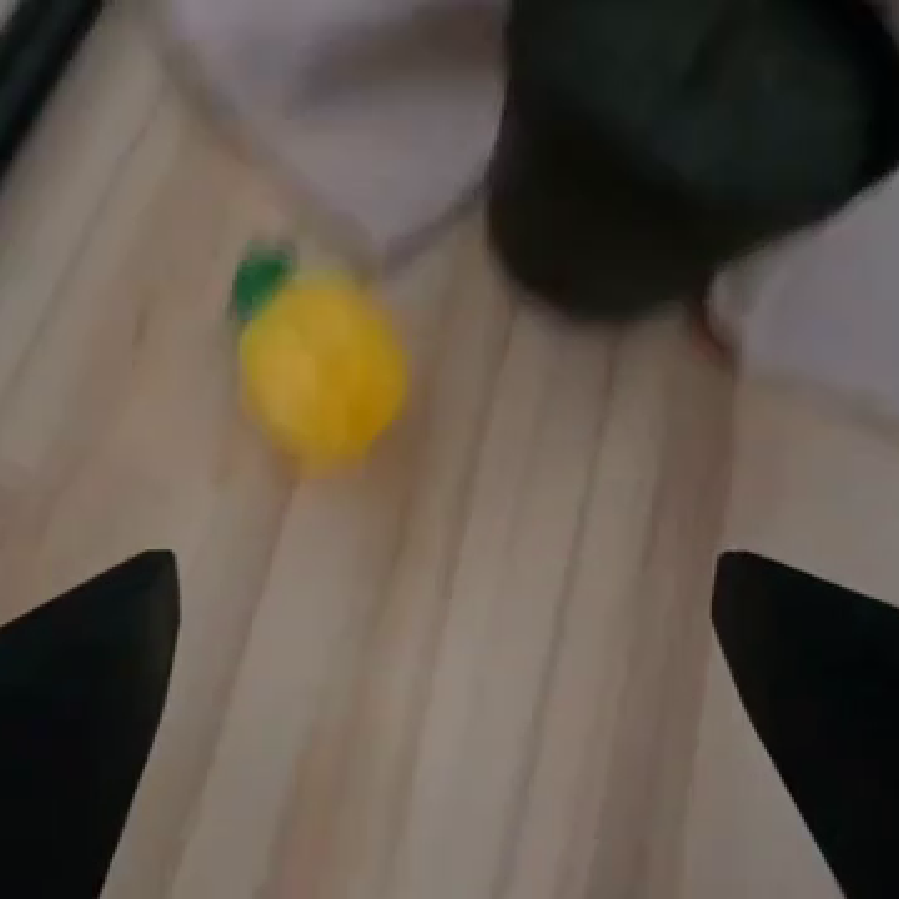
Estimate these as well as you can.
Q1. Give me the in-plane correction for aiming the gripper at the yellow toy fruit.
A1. left by 28 mm / up by 6 mm

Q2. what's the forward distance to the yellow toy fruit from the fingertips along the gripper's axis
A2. approx. 132 mm

